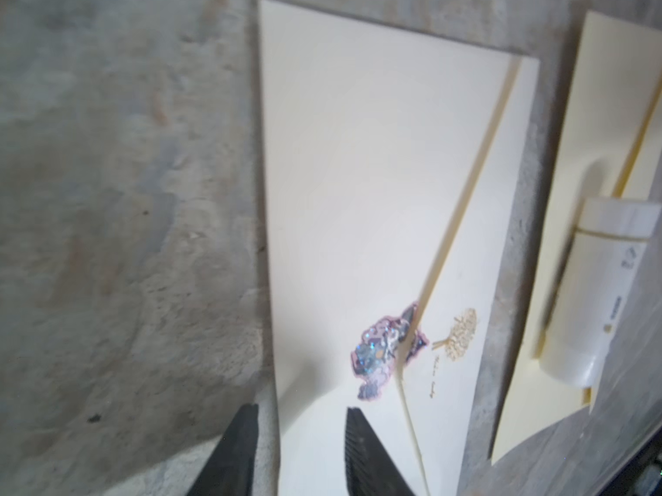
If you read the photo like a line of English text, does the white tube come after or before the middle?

after

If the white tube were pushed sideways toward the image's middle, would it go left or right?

left

